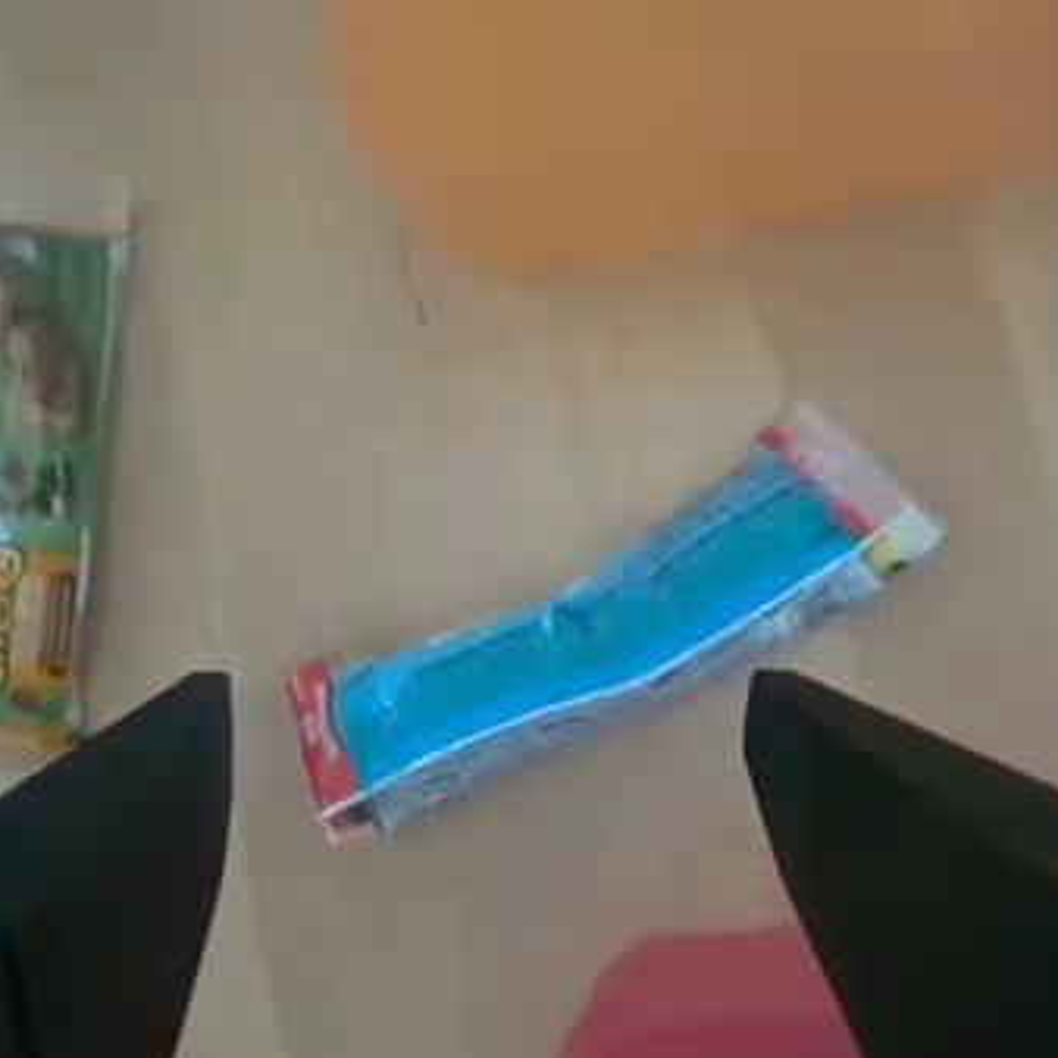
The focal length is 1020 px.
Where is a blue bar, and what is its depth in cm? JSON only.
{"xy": [611, 621], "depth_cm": 20.8}
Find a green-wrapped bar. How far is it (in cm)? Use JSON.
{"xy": [26, 480], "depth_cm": 22.7}
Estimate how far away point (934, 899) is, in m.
0.08
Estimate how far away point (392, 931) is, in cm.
23.2
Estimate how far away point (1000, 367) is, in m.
0.22
